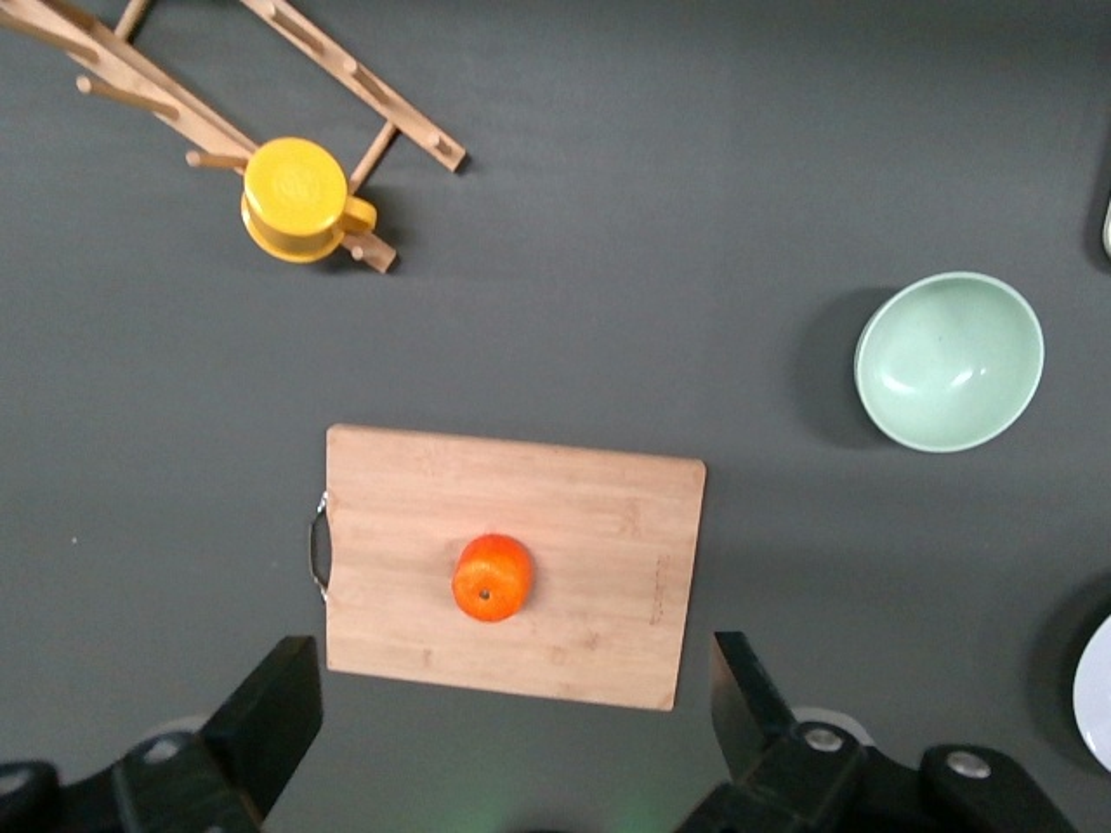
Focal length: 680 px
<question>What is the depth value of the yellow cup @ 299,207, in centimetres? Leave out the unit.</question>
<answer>45.8</answer>
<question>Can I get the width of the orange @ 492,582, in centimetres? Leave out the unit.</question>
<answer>6.3</answer>
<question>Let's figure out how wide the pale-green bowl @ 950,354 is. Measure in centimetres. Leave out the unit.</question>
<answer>13.5</answer>
